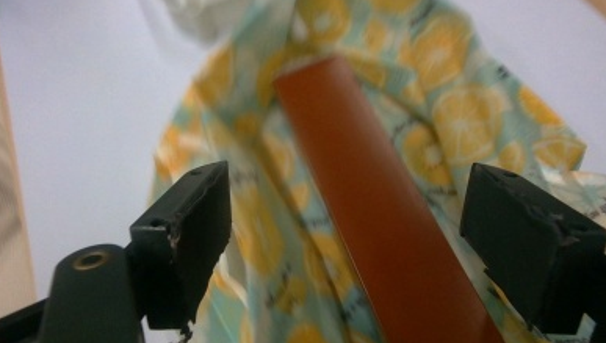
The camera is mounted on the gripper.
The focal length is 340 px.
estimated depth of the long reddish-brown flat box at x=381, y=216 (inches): 7
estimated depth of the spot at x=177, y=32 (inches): 12
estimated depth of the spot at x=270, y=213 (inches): 7
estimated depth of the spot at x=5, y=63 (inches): 12
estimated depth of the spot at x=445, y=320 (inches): 6
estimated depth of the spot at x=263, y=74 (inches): 9
